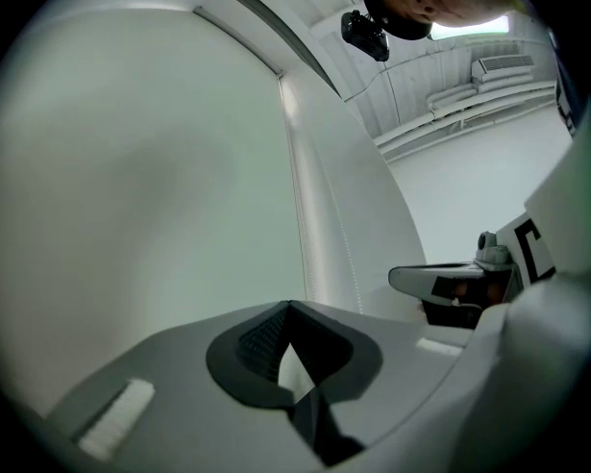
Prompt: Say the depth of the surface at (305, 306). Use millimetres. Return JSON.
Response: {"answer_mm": 96}

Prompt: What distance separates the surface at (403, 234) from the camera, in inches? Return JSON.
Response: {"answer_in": 8.5}

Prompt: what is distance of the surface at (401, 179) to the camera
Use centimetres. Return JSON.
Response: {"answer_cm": 157.0}

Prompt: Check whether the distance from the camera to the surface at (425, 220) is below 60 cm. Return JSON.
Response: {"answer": false}

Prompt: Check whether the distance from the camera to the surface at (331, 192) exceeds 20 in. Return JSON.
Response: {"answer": false}

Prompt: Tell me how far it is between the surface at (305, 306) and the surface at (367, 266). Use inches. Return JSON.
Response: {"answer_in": 7.8}

